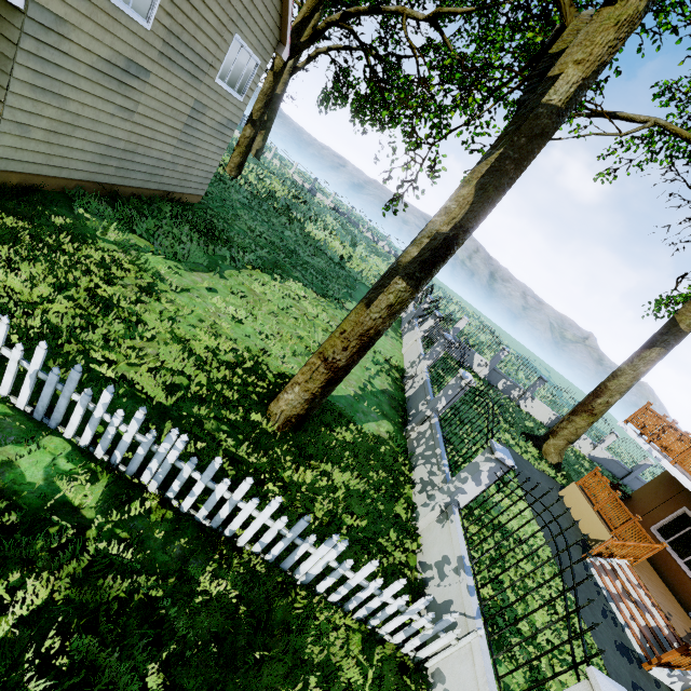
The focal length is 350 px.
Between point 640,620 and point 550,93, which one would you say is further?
point 640,620

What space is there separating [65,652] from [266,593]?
1858 mm

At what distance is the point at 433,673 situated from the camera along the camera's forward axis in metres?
4.53

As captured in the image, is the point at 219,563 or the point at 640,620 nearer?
the point at 219,563

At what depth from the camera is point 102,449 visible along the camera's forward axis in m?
4.09

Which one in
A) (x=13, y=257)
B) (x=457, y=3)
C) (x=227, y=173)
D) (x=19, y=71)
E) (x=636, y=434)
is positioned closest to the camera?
(x=13, y=257)

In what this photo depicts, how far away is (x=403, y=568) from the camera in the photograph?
5.59 m

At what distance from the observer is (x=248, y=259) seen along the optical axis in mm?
12336

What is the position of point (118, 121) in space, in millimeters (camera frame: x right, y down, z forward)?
(-5571, -5491, 8469)

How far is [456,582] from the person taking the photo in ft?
16.8

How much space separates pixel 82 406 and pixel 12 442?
2.43ft

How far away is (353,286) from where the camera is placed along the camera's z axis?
19.5 m

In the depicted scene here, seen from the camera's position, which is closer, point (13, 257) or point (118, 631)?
point (118, 631)

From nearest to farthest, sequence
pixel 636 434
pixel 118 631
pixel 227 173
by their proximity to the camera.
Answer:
pixel 118 631 < pixel 636 434 < pixel 227 173

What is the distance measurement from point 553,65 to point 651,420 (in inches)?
482

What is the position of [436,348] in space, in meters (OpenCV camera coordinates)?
(3.18, 0.09, 12.05)

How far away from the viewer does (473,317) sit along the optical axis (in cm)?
4872

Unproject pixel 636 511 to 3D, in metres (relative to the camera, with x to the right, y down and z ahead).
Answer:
(11.23, 6.40, 13.34)

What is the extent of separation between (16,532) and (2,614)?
665 mm

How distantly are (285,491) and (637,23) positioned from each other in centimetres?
782

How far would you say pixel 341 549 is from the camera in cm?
412

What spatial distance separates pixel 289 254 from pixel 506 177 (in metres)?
13.1

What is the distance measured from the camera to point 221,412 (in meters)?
5.84
